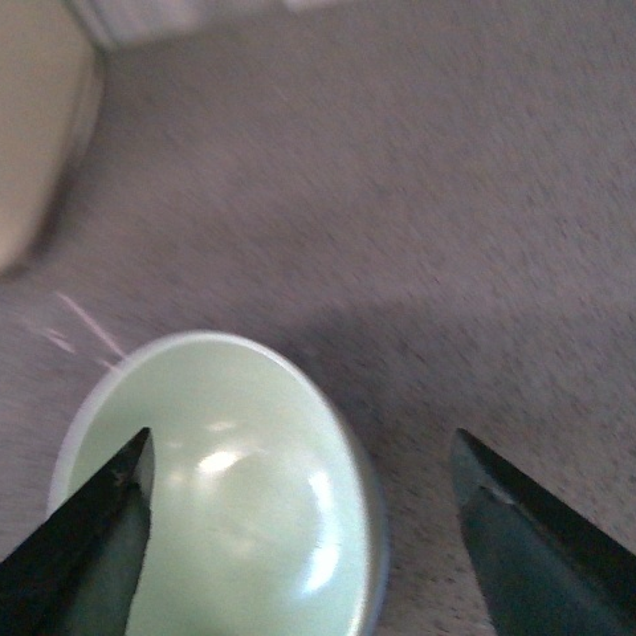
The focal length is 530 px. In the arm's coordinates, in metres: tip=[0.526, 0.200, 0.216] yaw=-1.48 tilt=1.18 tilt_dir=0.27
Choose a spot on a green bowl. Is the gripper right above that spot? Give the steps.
Green bowl: at (269, 546)
Where the gripper would land: (408, 586)
Gap right in the picture ≈ -0.062 m
Gap up in the picture ≈ 0.020 m
Picture right, in the arm's axes = (cos(yaw), sin(yaw)) = (cos(-1.48), sin(-1.48)) = (0.091, -0.996)
Picture up, in the arm's axes = (-sin(yaw), cos(yaw)) = (0.996, 0.091)
Move = gap right * picture right + gap up * picture up = -0.062 * (0.091, -0.996) + 0.020 * (0.996, 0.091) = (0.014, 0.064) m
New position = tip + move = (0.526, 0.200) + (0.014, 0.064) = (0.540, 0.264) m
Distance to move = sqrt(0.014^2 + 0.064^2) = 0.066 m
Lined up (within 0.02 m)? 0.066 >= 0.02, so no
